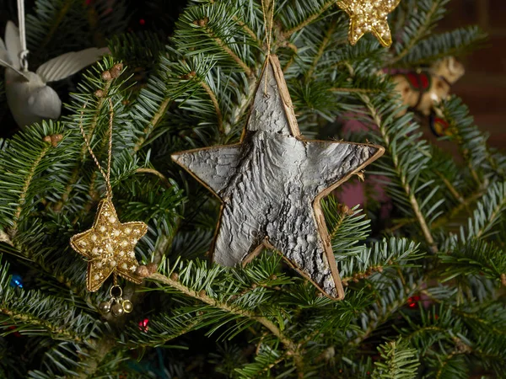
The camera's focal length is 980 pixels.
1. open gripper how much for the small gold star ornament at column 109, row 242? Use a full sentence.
The span of the small gold star ornament at column 109, row 242 from edge to edge is 4.1 cm.
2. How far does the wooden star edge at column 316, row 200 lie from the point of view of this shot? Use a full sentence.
The distance between the camera and the wooden star edge at column 316, row 200 comes out to 53.0 cm.
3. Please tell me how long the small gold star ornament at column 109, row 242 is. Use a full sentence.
The longest measurement of the small gold star ornament at column 109, row 242 is around 13.0 cm.
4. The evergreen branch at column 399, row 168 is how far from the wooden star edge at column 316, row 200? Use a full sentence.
The wooden star edge at column 316, row 200 and the evergreen branch at column 399, row 168 sit about 11.2 cm from each other.
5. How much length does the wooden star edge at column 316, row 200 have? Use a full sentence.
At its longest, the wooden star edge at column 316, row 200 measures roughly 13.6 cm.
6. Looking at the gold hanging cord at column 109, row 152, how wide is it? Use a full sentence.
The physical width of the gold hanging cord at column 109, row 152 comes out to 1.3 cm.
